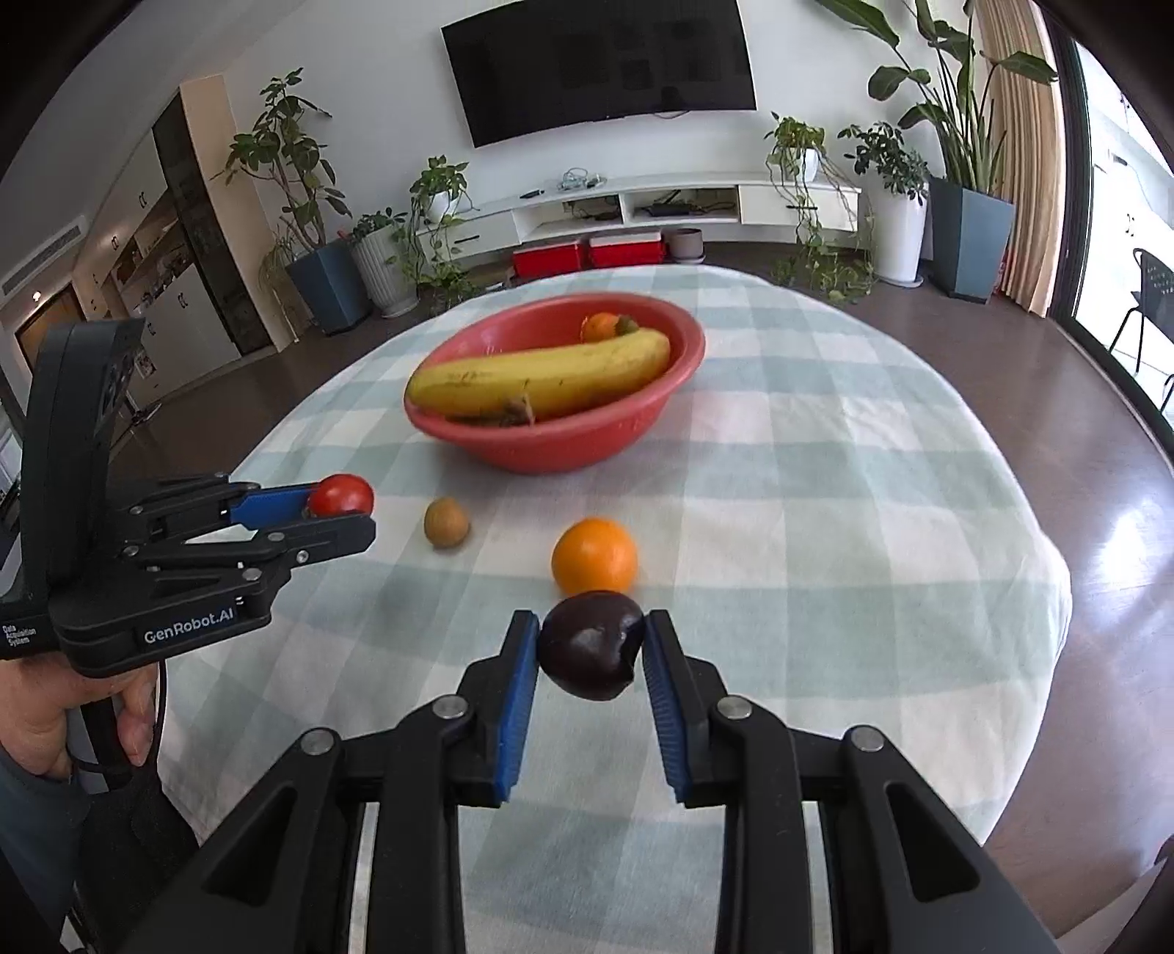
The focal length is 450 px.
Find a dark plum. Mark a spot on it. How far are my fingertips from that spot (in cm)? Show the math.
Where the fingertips would meet: pixel (591, 632), depth ≈ 12.9 cm
Dark plum: pixel (587, 643), depth ≈ 10.6 cm
Forward = object depth - fingertip depth = 10.6 - 12.9 = -2.3 cm
Right of the fingertips ≈ -0.1 cm
Down from the fingertips ≈ -0.4 cm
Straight-line distance = √(forward² + right² + down²) = √((-2.3)² + (-0.1)² + (-0.4)²) = 2.3 cm
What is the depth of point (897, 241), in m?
1.282
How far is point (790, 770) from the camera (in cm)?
5.8
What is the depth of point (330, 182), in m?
1.665
